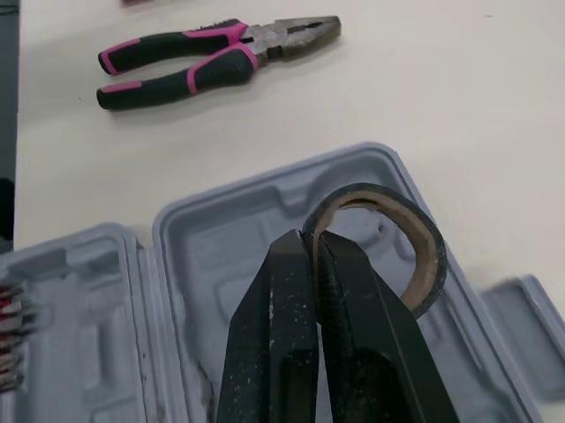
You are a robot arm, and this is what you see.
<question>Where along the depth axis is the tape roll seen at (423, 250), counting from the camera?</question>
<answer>89 mm</answer>
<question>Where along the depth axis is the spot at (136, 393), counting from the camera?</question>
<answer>130 mm</answer>
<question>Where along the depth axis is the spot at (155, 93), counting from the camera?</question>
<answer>208 mm</answer>
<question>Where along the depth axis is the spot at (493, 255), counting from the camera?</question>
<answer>159 mm</answer>
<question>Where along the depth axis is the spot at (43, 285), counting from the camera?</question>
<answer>170 mm</answer>
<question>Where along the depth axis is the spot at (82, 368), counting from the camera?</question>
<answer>149 mm</answer>
